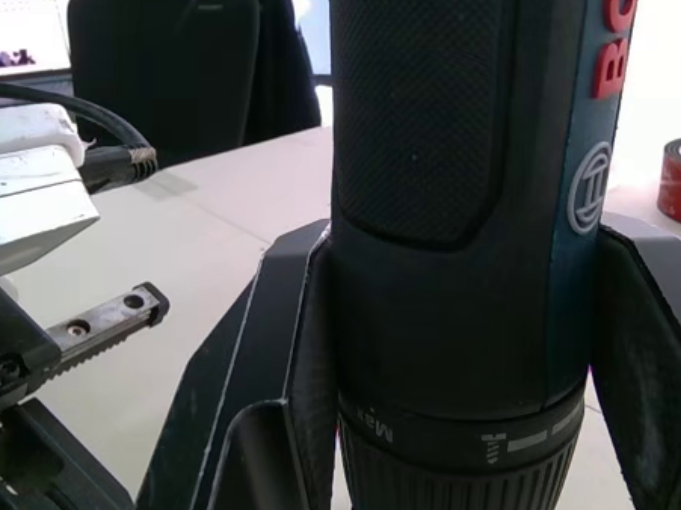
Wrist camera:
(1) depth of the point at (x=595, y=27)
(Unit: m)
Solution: About 0.059 metres from the camera.
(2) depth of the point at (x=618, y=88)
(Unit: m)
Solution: About 0.065 metres from the camera.
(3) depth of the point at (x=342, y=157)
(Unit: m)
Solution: About 0.075 metres from the camera.
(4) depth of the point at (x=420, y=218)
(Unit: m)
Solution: About 0.069 metres from the camera.
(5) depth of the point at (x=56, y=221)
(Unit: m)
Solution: About 0.110 metres from the camera.
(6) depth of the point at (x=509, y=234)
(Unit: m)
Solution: About 0.066 metres from the camera.
